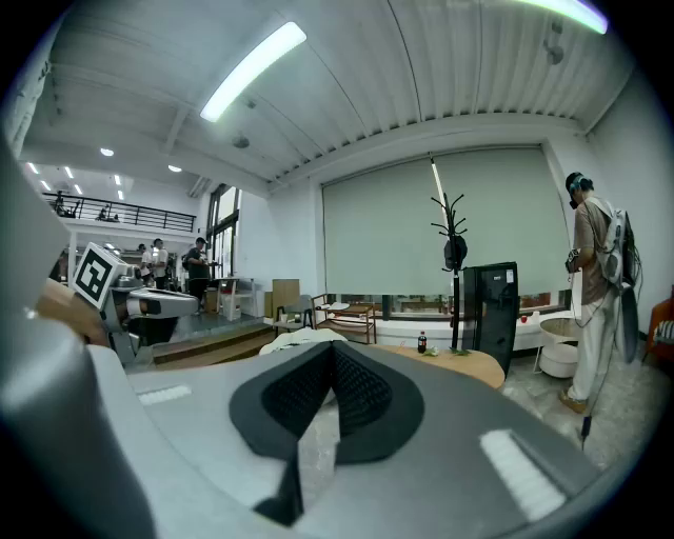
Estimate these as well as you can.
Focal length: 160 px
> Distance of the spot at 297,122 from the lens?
152.2 centimeters.
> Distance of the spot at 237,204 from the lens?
415.6 centimeters.
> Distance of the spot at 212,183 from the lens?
496.3 centimeters.
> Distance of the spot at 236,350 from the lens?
168.6 centimeters.
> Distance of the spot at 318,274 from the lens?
231.6 centimeters.
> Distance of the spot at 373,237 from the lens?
208.1 centimeters.
